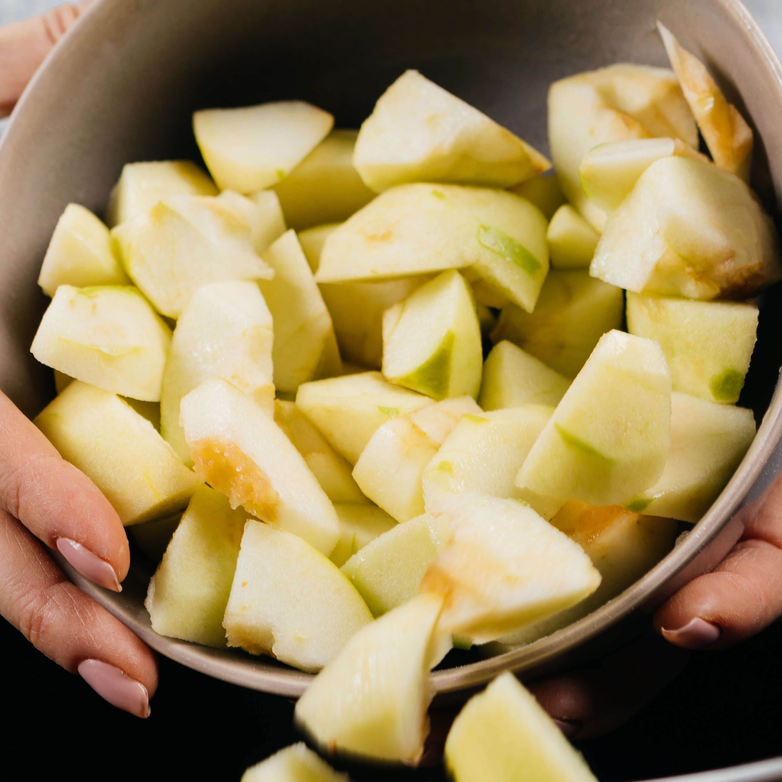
The depth of the point at (514, 358) is fourteen inches.
The depth of the peeled apple chunk at (443, 240) is thirteen inches.
The distance of the point at (674, 207) from the peeled apple chunk at (443, 240) is about two inches.
The depth of the point at (100, 441) is thirteen inches.
The distance of the point at (100, 441) from the point at (514, 358) is about four inches.
The distance from the camera to the point at (695, 262) is thirteen inches.
The point at (674, 207) is at a depth of twelve inches.
